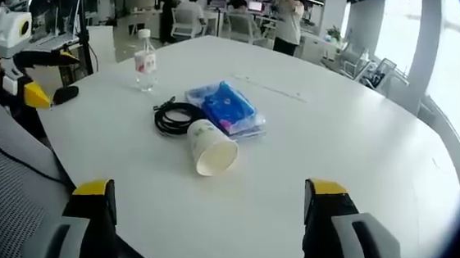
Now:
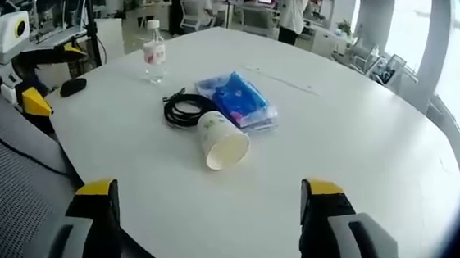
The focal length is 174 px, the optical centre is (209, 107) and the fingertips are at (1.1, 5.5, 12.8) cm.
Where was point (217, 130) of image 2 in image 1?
[206, 138]
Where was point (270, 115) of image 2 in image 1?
[258, 122]
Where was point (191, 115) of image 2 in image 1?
[181, 123]
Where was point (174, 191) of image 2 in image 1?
[165, 197]
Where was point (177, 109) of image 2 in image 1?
[167, 117]
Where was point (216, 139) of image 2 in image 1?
[205, 146]
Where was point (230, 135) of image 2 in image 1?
[219, 143]
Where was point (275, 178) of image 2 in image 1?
[264, 184]
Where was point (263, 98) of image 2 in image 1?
[251, 106]
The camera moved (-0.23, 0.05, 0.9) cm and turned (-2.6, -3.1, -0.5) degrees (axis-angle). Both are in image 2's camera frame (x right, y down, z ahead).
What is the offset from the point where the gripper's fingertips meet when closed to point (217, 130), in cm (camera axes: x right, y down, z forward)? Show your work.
In image 1: (206, 138)
Lens distortion: small
Without the rotation = (206, 138) rotated by (2.6, 3.1, 0.5) degrees = (215, 130)
Shift in x = 215 - 217 = -2 px, too small to triangulate
Depth ≈ 25.7 cm
Right of the camera ≈ 1.3 cm
Down from the camera ≈ 3.5 cm
From the fingertips = (right, down, depth) - fingertips = (1.3, 3.5, 25.7) - (1.1, 5.5, 12.8) = (0.2, -2.0, 12.9) cm
Is that point where the fingertips would close? no
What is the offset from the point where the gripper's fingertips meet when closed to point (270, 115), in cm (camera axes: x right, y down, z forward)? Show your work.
In image 1: (258, 122)
Lens distortion: small
Without the rotation = (258, 122) rotated by (2.6, 3.1, 0.5) degrees = (268, 115)
Shift in x = 268 - 270 = -2 px, too small to triangulate
Depth ≈ 34.7 cm
Right of the camera ≈ 12.7 cm
Down from the camera ≈ 1.6 cm
From the fingertips = (right, down, depth) - fingertips = (12.7, 1.6, 34.7) - (1.1, 5.5, 12.8) = (11.6, -3.9, 21.9) cm
Is that point where the fingertips would close? no
